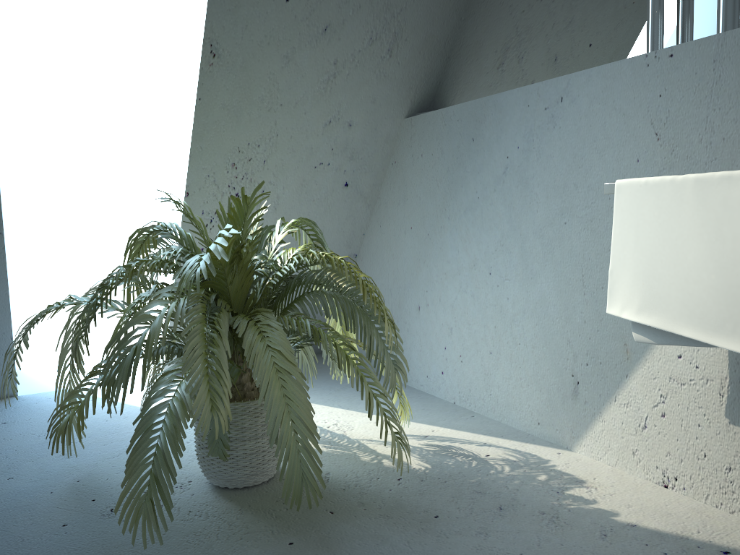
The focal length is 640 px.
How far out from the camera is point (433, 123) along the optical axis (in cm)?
268

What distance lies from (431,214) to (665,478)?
1.37 m

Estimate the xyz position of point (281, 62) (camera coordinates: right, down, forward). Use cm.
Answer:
(-34, -82, 245)

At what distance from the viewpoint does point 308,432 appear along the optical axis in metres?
1.55

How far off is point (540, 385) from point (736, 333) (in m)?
0.89

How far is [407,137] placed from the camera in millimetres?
2866

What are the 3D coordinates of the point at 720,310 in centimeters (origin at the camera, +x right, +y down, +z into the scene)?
(78, 7, 144)

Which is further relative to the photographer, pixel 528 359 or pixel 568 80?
pixel 528 359

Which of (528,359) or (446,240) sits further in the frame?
(446,240)

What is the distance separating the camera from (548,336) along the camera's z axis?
2.19 meters

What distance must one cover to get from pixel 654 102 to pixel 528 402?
3.59 feet

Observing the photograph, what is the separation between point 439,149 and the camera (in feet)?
8.73

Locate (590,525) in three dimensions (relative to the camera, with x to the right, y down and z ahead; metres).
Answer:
(0.56, 0.63, 1.63)

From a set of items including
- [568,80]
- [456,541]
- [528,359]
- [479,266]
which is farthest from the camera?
[479,266]

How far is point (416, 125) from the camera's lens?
2794 mm

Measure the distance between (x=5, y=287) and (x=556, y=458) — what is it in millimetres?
2213

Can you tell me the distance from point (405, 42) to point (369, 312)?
1308mm

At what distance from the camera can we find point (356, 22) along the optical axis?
2469 mm

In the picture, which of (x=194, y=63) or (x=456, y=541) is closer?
(x=456, y=541)

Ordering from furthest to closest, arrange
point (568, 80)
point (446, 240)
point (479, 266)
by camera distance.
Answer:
1. point (446, 240)
2. point (479, 266)
3. point (568, 80)

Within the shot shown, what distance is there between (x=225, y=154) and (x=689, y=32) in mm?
1704

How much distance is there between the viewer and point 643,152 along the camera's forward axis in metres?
1.81

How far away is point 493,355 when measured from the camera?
2449mm
